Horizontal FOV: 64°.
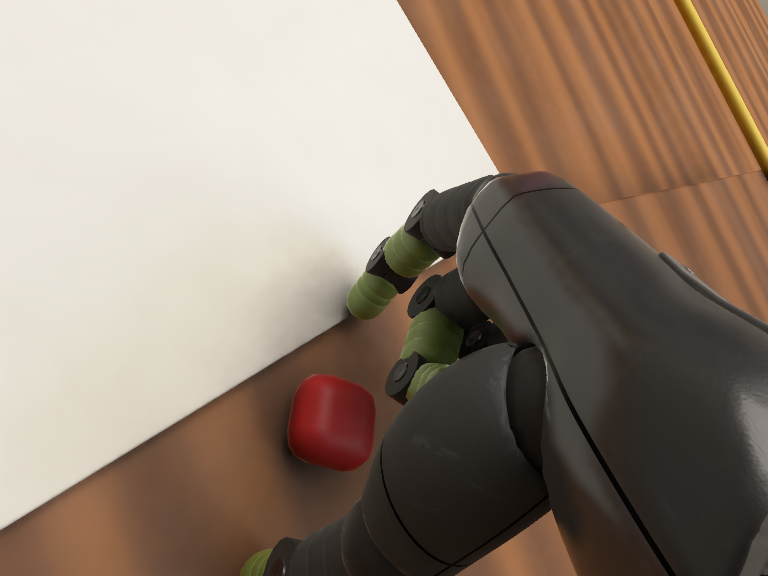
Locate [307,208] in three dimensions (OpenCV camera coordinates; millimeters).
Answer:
(-28, -29, 223)

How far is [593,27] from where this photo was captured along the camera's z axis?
0.470 meters

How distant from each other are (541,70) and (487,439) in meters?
0.344

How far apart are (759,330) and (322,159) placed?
17.9 centimetres

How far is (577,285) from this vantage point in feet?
0.323

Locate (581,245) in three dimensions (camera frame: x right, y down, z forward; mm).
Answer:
(34, -7, 107)

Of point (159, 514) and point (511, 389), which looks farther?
point (159, 514)

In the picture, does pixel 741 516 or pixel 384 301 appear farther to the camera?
pixel 384 301

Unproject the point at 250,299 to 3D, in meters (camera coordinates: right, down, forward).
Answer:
(-0.042, 0.004, 0.195)

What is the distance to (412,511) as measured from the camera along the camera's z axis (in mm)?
105

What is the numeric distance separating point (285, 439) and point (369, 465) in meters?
0.032

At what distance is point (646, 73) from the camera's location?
506 millimetres

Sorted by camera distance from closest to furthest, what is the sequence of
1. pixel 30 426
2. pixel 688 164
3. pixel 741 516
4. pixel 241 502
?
1. pixel 741 516
2. pixel 30 426
3. pixel 241 502
4. pixel 688 164

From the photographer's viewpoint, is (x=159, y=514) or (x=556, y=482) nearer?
(x=556, y=482)

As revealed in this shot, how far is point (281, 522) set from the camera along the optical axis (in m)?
0.178

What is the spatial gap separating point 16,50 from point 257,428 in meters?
0.130

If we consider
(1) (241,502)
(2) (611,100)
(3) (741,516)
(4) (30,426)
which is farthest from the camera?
(2) (611,100)

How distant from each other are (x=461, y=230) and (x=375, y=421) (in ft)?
0.269

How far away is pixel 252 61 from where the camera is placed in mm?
233

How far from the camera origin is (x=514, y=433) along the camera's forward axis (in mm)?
97

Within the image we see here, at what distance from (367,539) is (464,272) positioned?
56 mm

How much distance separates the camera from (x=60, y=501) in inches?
5.77

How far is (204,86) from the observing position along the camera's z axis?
8.45 inches
